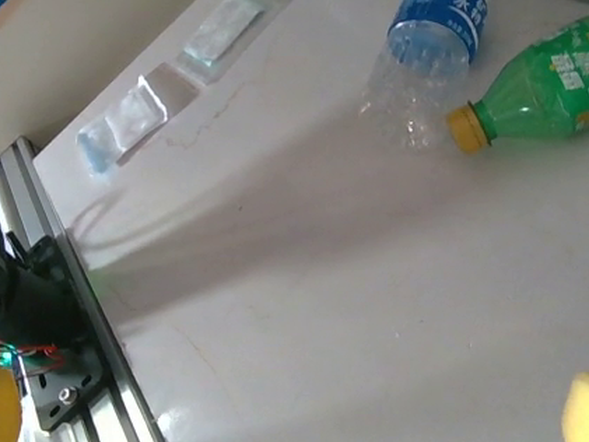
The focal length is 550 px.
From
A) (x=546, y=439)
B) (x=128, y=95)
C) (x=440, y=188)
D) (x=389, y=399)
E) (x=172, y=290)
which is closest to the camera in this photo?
(x=546, y=439)

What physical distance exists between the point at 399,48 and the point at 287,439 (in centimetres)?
27.6

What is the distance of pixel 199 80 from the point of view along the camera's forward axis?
1.871 feet

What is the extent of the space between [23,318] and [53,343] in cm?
3.8

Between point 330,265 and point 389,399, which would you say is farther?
point 330,265

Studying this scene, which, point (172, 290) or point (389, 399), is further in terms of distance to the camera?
point (172, 290)

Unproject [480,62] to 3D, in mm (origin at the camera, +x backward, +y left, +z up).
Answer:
(-413, -141, 120)

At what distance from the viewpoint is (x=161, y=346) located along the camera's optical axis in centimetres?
42.4

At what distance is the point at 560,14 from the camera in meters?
0.400

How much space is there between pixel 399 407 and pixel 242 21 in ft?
1.394

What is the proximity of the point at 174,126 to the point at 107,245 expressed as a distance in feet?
0.449

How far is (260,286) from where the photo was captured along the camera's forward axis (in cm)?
40.8

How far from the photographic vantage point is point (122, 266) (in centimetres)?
48.9

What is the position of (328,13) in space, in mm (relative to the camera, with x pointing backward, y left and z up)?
(-526, -33, 202)

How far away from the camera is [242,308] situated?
0.406 metres

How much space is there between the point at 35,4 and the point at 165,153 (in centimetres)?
26.6

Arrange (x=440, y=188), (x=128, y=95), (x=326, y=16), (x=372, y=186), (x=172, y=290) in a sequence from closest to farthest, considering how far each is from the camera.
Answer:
(x=440, y=188), (x=372, y=186), (x=172, y=290), (x=326, y=16), (x=128, y=95)

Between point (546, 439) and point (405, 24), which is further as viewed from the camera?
point (405, 24)

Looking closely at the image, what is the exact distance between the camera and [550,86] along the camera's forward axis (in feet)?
1.040

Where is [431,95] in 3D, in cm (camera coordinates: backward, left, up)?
(-39.4, -9.9, 9.0)

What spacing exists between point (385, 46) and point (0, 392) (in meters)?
0.369

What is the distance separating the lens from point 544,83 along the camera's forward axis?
1.045ft

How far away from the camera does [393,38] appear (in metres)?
0.396
